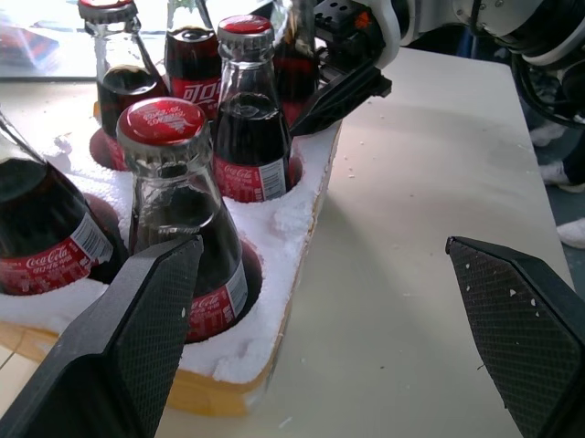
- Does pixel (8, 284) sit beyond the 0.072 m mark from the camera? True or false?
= true
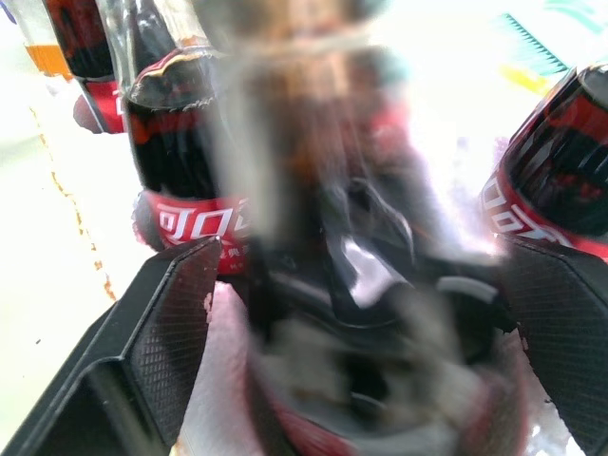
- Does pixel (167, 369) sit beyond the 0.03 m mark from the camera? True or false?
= true
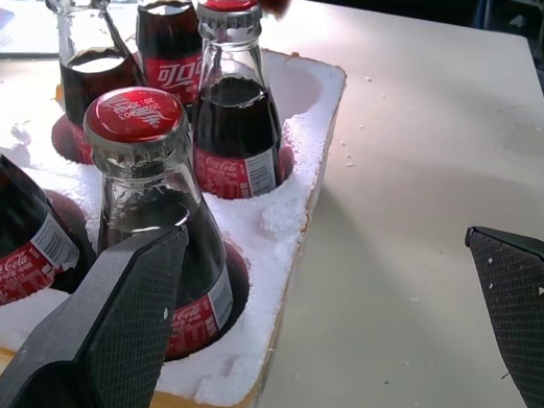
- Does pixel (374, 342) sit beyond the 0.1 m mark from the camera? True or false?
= true
